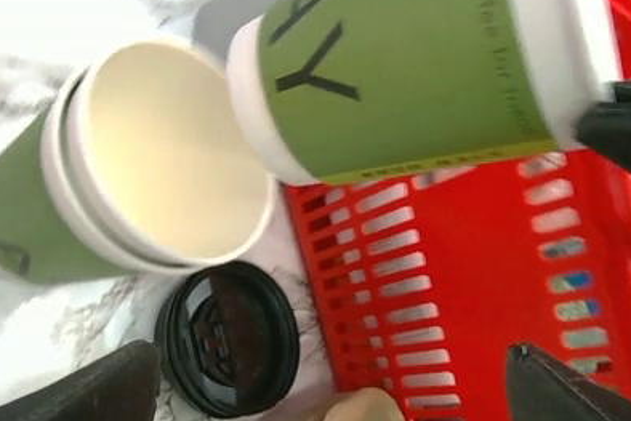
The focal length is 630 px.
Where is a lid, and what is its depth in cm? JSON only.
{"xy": [226, 338], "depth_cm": 37.2}
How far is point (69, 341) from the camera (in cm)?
31.7
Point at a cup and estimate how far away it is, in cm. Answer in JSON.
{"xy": [454, 45], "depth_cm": 16.0}
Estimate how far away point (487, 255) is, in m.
0.359
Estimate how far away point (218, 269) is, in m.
0.367
